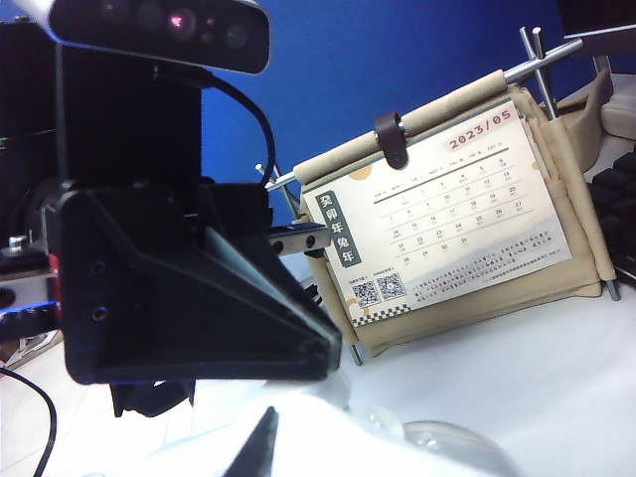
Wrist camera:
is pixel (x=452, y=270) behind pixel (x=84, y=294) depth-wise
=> yes
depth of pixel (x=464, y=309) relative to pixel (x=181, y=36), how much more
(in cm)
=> about 18.6 cm
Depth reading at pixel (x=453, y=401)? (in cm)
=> about 28.9 cm
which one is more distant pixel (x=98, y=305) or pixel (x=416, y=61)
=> pixel (x=416, y=61)
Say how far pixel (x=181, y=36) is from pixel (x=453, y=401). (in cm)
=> about 25.6 cm
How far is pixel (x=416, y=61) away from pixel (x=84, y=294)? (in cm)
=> about 46.5 cm
